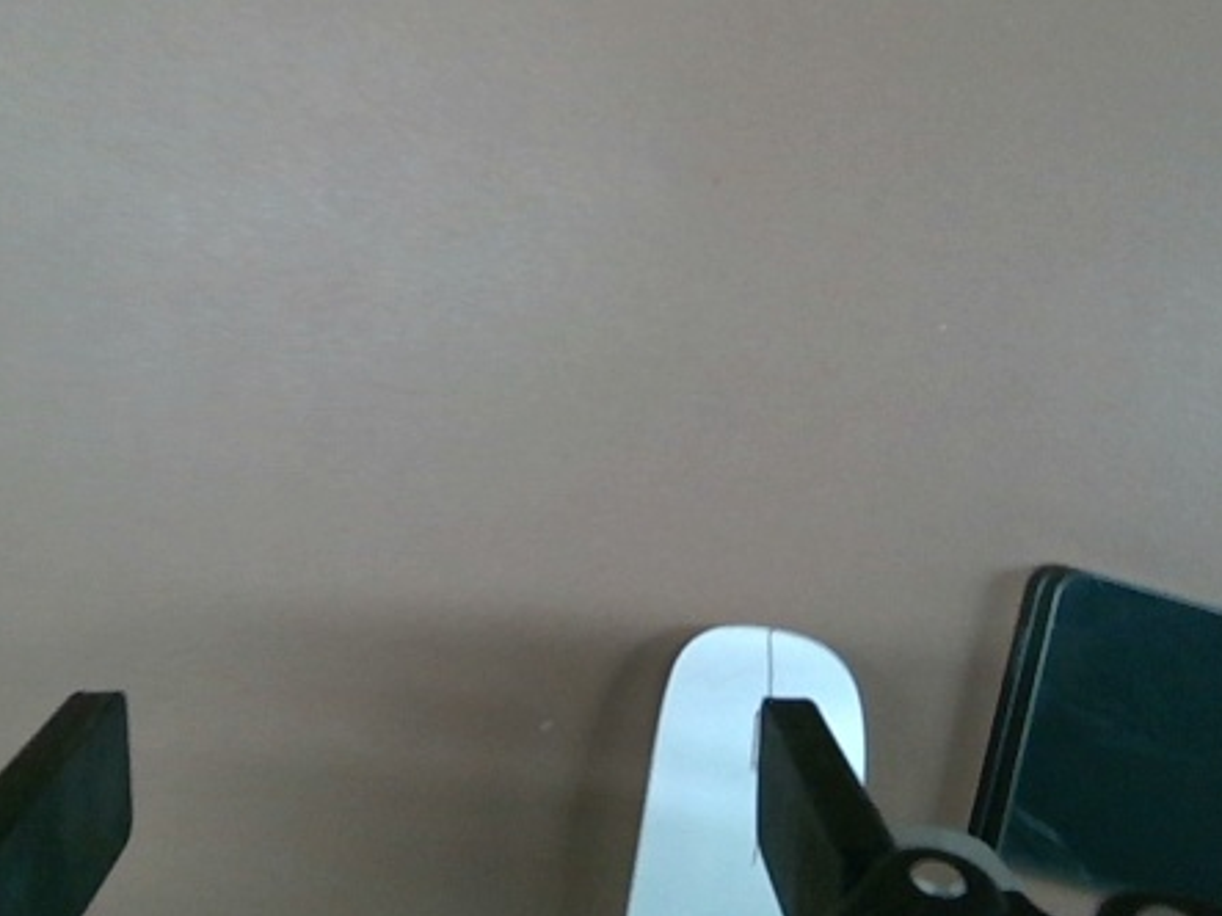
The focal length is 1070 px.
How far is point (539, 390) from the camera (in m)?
0.30
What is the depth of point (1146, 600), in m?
0.30
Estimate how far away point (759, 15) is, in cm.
31.6
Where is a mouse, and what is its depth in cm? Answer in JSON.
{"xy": [715, 807], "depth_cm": 27.8}
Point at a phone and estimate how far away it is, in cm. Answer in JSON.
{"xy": [1140, 760], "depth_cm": 29.8}
